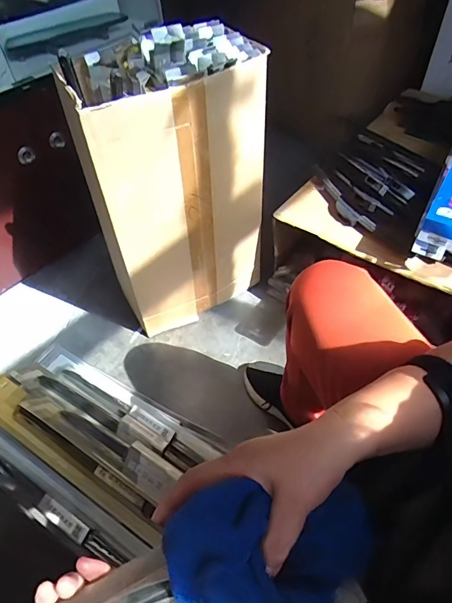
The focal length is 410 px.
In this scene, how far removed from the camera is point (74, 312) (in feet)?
3.54

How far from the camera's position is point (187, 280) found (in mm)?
934

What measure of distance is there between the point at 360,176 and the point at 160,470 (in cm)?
70.4

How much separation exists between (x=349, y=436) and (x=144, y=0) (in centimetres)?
123.5

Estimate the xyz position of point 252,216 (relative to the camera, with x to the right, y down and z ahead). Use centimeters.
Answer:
(6.0, -19.4, 93.5)

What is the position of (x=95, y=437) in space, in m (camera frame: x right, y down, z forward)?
(-0.220, 0.230, 0.695)

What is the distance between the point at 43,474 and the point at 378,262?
733 millimetres

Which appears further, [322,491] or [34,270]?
[34,270]

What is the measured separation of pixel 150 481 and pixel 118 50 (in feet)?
2.45

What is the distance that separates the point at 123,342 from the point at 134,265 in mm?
270

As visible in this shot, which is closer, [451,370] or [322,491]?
[322,491]

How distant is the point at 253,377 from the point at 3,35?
0.98 meters

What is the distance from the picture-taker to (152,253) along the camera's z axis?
0.81 meters

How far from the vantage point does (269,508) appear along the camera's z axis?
0.27m

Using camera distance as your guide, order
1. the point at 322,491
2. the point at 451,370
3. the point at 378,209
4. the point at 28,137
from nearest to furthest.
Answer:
the point at 322,491 < the point at 451,370 < the point at 378,209 < the point at 28,137

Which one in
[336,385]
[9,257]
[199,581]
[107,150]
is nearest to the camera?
[199,581]

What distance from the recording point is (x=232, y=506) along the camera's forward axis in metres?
0.27

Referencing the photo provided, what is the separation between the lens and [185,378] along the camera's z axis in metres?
0.95

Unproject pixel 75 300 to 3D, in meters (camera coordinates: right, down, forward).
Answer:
(-0.398, -0.003, 1.091)

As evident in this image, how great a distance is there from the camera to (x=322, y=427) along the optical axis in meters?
0.30

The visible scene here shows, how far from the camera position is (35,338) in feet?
3.42

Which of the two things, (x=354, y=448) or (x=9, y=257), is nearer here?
(x=354, y=448)

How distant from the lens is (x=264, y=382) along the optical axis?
2.853 feet
